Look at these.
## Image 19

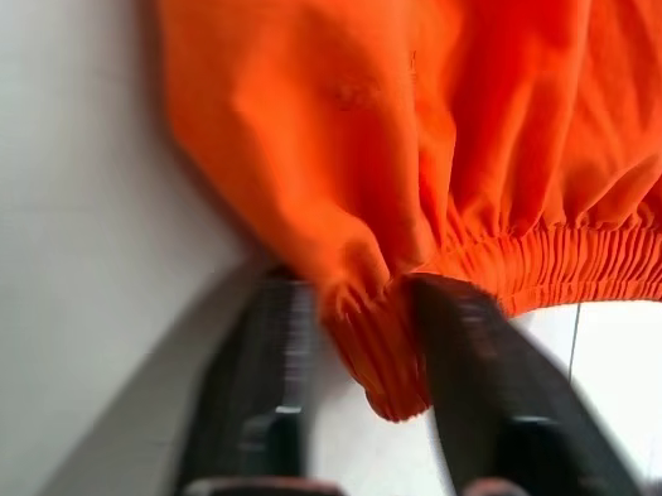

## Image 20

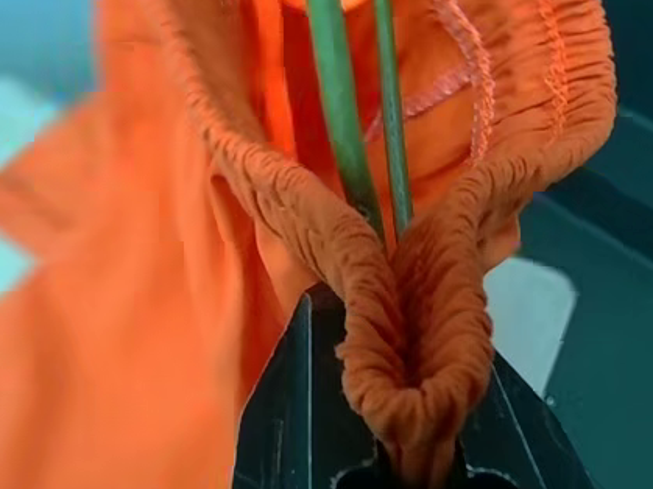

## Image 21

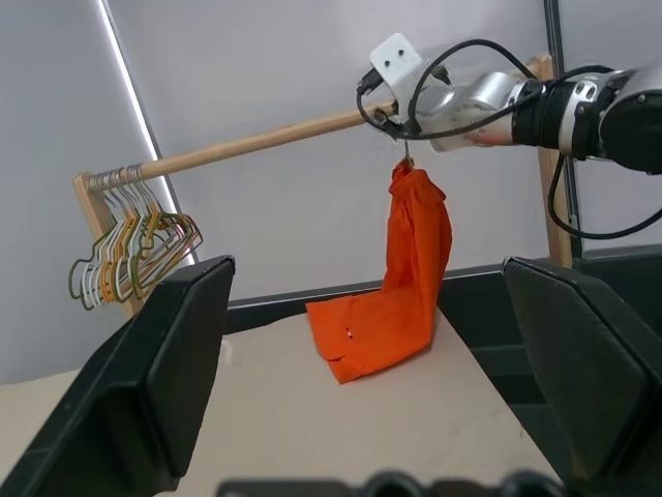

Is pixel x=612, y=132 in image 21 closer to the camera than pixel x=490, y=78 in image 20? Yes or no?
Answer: No.
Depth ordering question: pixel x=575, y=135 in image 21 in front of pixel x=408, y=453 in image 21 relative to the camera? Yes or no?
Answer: Yes.
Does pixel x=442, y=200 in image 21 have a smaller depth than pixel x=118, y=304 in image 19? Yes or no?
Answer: No.
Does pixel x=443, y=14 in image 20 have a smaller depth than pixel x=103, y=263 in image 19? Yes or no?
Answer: No.
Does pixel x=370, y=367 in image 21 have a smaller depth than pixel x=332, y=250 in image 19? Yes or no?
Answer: No.
